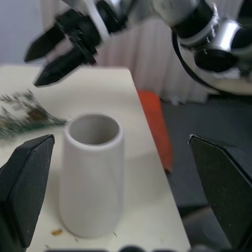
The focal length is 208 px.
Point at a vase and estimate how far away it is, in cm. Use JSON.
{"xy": [89, 172], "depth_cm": 18.5}
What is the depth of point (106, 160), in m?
0.185
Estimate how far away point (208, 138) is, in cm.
9.1
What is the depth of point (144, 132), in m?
0.404
